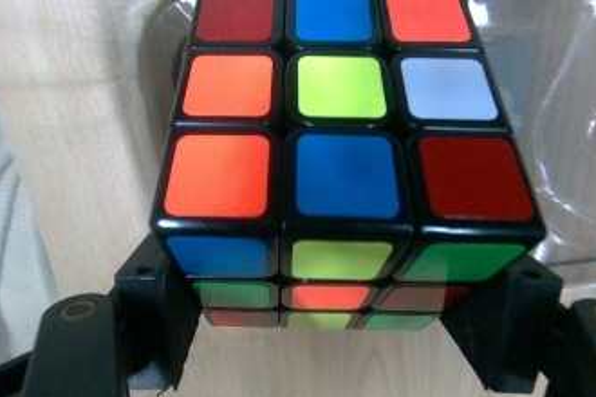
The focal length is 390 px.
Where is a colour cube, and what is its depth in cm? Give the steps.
Position in the image: (345, 210)
Edge pixels: (163, 166), (522, 166)
Span in pixels = 522 - 163 = 359 px
Actual span ≈ 5.9 cm
Distance from the camera = focal length × actual span / span in pixels = 390 × 5.9 / 359 = 6.4 cm
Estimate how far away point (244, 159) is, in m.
0.065
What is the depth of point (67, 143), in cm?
13.5
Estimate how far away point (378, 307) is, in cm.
9.0
